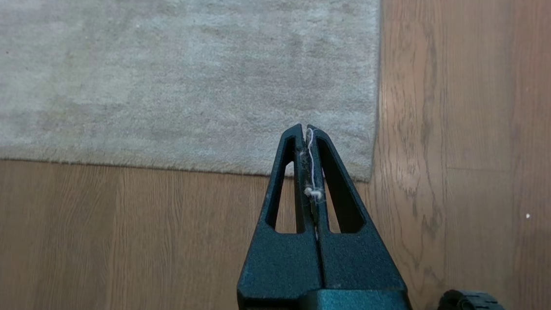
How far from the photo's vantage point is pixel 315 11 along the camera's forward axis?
64.2cm

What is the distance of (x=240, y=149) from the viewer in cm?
61.1

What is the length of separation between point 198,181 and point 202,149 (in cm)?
6.3

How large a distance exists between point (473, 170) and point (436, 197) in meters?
0.092

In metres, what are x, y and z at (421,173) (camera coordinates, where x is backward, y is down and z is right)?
(-0.615, 0.036, 0.286)

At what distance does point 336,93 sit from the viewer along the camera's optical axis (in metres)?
0.624

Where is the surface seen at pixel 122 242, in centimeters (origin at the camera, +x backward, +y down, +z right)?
(-60.3, 16.9, -29.4)

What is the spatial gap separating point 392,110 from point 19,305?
81.9 cm

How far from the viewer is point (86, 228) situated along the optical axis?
24.01 inches

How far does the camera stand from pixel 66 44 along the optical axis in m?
0.629

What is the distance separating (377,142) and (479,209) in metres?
0.234

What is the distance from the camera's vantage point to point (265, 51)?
24.94 inches

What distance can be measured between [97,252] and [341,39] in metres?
0.637

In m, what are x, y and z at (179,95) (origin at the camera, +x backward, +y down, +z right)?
(-0.623, -0.117, -0.190)

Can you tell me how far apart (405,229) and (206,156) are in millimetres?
410

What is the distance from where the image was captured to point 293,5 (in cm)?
64.4

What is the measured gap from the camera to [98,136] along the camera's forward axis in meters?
0.618

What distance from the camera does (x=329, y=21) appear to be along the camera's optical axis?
0.640 metres
